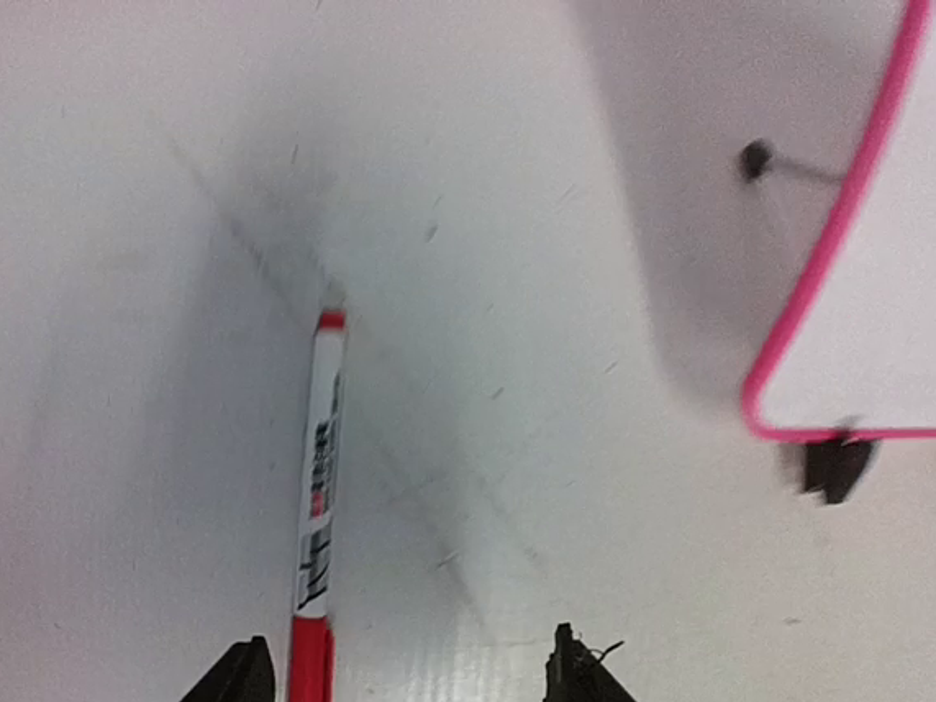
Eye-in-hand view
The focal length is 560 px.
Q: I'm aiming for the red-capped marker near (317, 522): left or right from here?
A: Left!
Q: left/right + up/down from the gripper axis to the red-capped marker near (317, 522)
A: Shift 3.2cm to the left and 3.0cm down.
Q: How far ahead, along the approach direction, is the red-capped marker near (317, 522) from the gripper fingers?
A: 7.8cm or so.
